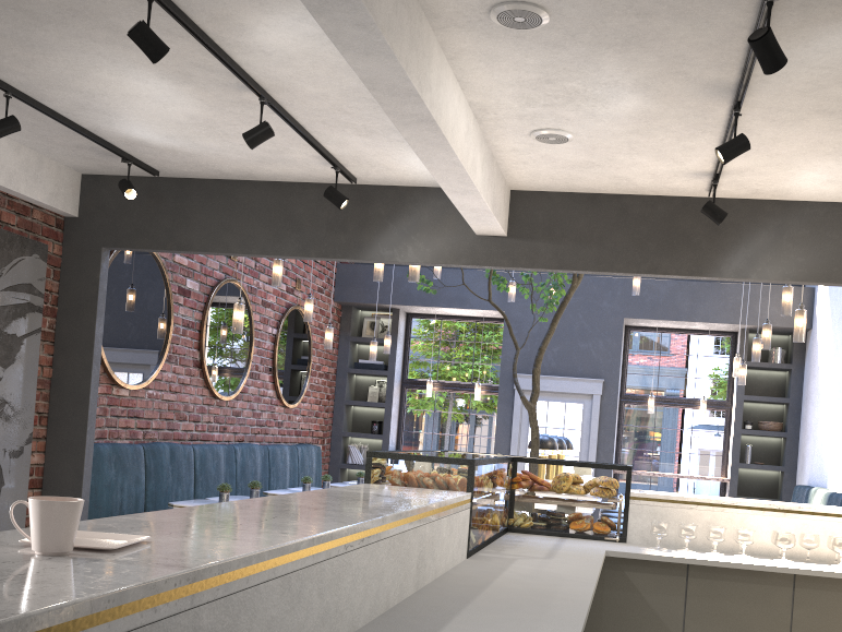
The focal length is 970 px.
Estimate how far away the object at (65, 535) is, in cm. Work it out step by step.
Edges: (22, 537), (149, 537)
Physical span ≈ 23.3 cm
Span in the image = 149 − 22 = 127 px
Distance = focal length × physical span ÷ span in the image = 970 × 23.3 ÷ 127 = 178.0 cm
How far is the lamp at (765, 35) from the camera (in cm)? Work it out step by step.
Edges: (766, 0), (780, 69)
Physical span ≈ 25.4 cm
Span in the image = √((780 − 766)² + (69 − 0)²) = 70 px
Distance = focal length × physical span ÷ span in the image = 970 × 25.4 ÷ 70 = 352.0 cm
